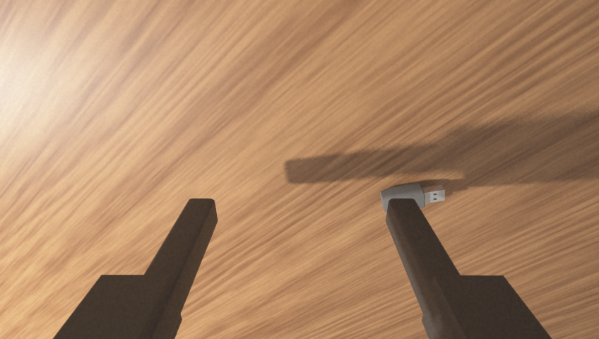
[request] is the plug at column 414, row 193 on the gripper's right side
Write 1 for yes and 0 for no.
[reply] 1
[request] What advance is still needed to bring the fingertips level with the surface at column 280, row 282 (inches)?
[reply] Approximately 1.4in.
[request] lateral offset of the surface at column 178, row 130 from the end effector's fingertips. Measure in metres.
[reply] 0.070m left.
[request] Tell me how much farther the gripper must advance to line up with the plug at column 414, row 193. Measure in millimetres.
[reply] Approximately 17mm.
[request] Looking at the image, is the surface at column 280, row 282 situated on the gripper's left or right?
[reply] Left.
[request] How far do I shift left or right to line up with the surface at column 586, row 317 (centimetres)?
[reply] 23.2cm right.
